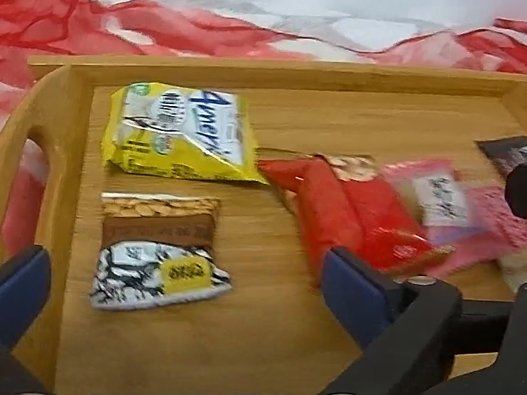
Suppose the red packet seen at <351, 218> is dragged straight away from the brown peanut packet seen at <159, 221>. Which way does it move in the camera's view, left or right?
right
Does nudging the red packet seen at <351, 218> on its right side, as the camera sees it, move it closer or farther, relative to the yellow packet seen at <180, 136>?
closer
